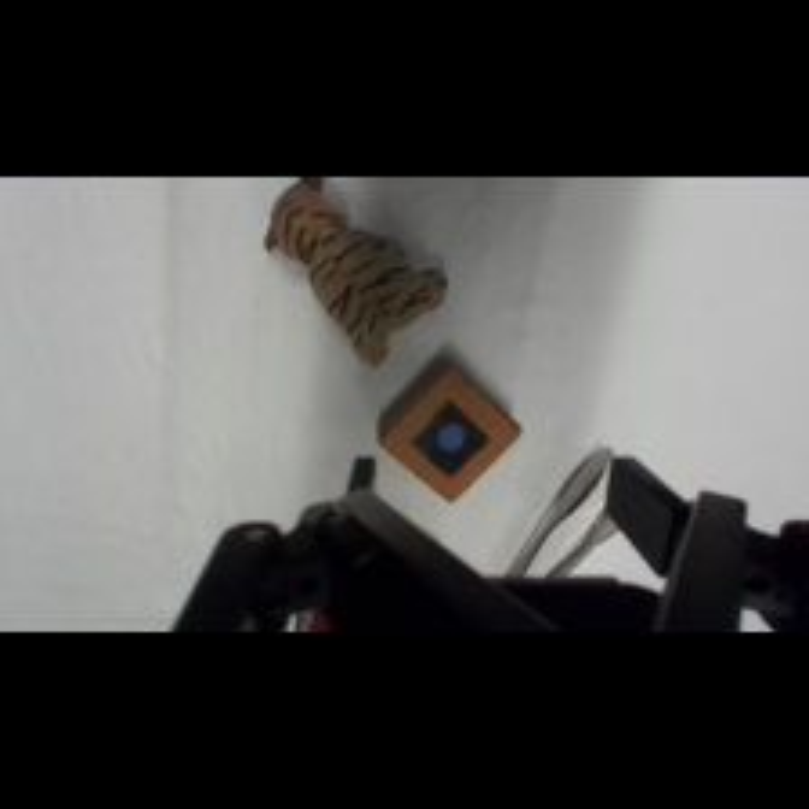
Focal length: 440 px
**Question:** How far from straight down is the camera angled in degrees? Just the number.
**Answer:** 16

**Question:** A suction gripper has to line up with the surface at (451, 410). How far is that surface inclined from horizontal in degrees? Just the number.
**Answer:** 1

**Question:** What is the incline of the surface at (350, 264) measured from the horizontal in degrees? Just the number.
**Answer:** 35

